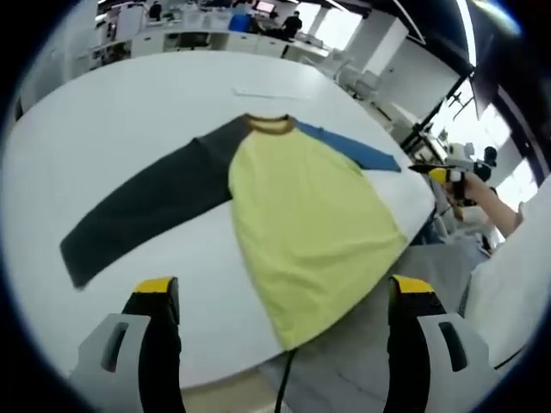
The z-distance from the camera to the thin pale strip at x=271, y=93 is 52.8 centimeters.
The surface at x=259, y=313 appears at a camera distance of 19.9 centimeters.
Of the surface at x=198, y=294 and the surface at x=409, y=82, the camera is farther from the surface at x=409, y=82.
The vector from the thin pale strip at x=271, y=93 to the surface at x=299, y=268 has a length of 53.9 centimeters.
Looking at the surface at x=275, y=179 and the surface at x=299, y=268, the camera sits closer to the surface at x=299, y=268.
